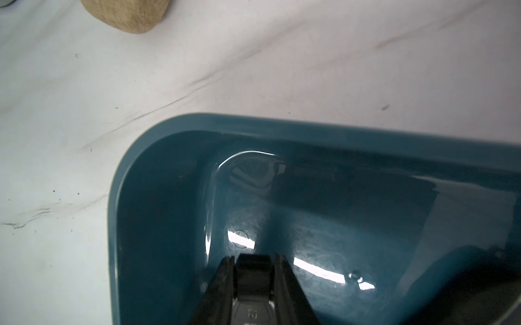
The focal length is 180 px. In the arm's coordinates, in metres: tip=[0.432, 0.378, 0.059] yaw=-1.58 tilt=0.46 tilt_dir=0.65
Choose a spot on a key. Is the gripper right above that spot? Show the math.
Key: pixel (251, 283)
Going straight down, the gripper lands at: (257, 266)
Gap right in the picture ≈ -0.001 m
Gap up in the picture ≈ -0.004 m
Picture right, in the arm's axes = (cos(yaw), sin(yaw)) = (cos(-1.58), sin(-1.58)) = (-0.009, -1.000)
Picture up, in the arm's axes = (-sin(yaw), cos(yaw)) = (1.000, -0.009)
Move = gap right × picture right + gap up × picture up = -0.001 × (-0.009, -1.000) + (-0.004) × (1.000, -0.009) = (-0.004, 0.001) m
Goal = tip + move = (0.432, 0.378) + (-0.004, 0.001) = (0.428, 0.379) m
Length of the move = √((-0.004)² + 0.001²) = 0.004 m
Lined up (within 0.02 m)? 0.004 < 0.02, so yes
